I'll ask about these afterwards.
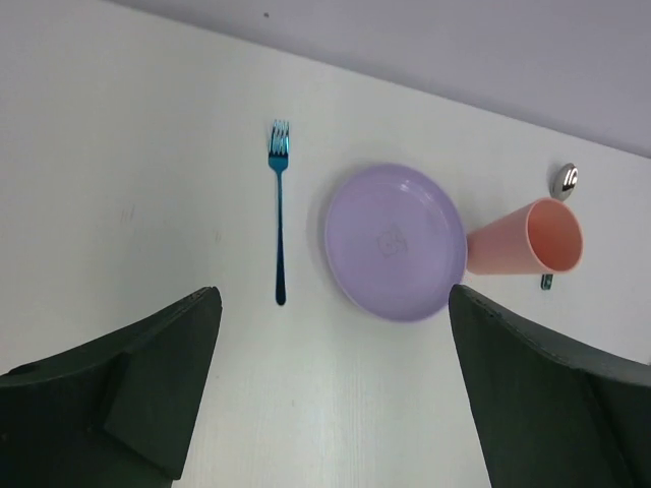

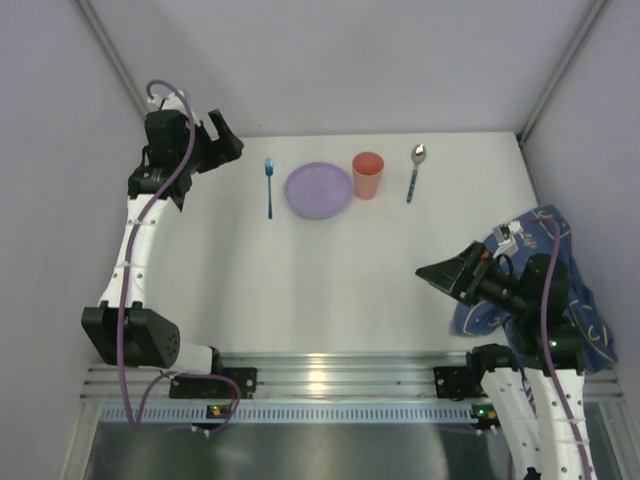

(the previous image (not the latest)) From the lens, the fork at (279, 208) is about 46.4cm away.
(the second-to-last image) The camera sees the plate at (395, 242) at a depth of 51.0cm.
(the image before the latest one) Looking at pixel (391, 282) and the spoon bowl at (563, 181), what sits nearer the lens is pixel (391, 282).
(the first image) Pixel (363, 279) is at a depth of 48.5cm.
